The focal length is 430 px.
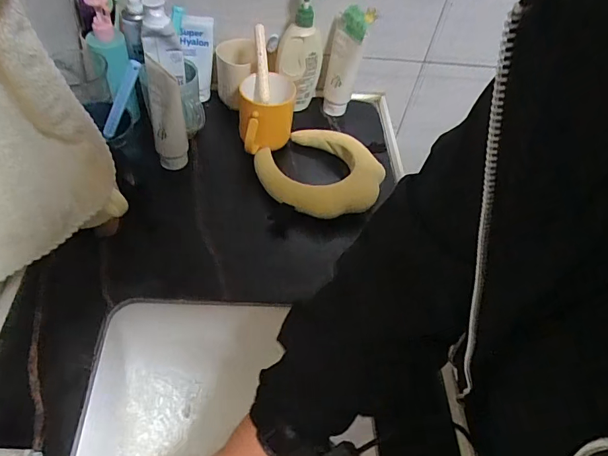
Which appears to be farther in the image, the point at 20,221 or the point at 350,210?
the point at 350,210

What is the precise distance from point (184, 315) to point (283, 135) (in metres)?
0.304

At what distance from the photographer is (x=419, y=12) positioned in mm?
694

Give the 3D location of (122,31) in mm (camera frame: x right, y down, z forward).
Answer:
(-268, -290, 625)

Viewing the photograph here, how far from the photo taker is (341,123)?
2.577 ft

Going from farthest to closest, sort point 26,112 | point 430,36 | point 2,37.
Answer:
point 430,36
point 26,112
point 2,37

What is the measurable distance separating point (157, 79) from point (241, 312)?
32.3 centimetres

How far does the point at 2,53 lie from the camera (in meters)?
0.302

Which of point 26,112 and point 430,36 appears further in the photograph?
point 430,36

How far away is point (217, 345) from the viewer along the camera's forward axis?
0.573 meters

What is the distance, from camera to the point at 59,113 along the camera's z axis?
0.381 metres

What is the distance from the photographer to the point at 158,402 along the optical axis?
549mm

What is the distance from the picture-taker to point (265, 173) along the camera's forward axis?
24.10 inches

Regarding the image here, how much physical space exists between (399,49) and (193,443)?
678mm

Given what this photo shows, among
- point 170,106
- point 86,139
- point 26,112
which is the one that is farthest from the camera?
point 170,106

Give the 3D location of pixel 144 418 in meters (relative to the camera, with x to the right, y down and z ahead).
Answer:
(-0.203, 0.243, 0.540)

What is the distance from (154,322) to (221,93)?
1.290ft

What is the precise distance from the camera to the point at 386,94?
800 millimetres

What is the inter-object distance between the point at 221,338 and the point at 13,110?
355 millimetres

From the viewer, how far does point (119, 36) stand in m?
0.612

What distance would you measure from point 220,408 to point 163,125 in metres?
0.388

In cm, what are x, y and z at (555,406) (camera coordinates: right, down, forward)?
(17.7, 12.6, 31.3)
